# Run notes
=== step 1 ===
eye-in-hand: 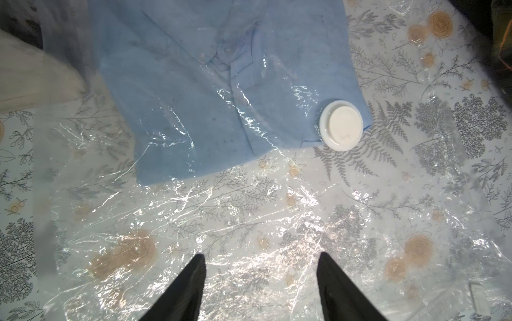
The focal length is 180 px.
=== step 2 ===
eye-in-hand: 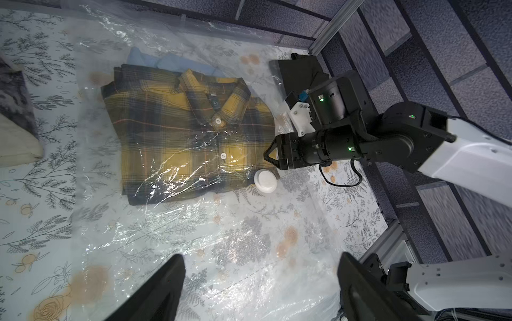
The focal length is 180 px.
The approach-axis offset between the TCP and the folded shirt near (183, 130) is 25.8 centimetres.
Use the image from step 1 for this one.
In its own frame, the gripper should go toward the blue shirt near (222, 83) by 4.6 centimetres to the left and 6.5 centimetres up.
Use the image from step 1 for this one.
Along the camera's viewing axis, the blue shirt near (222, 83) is 23.1 centimetres out.
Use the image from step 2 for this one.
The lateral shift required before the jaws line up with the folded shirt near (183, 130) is 13.9 centimetres to the left.
